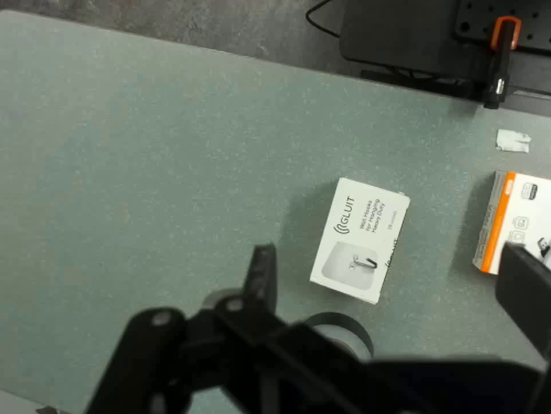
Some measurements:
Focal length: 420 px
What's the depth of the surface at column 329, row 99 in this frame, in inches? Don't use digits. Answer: twenty-three inches
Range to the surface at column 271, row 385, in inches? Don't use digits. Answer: four inches
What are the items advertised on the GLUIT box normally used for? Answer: They are wall hooks, used for hanging things up.
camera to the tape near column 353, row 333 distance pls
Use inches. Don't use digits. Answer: twenty-two inches
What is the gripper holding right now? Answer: Nothing that can be seen.
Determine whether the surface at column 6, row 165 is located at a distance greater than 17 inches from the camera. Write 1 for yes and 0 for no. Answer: 1
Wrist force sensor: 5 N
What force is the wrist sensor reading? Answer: 5 N
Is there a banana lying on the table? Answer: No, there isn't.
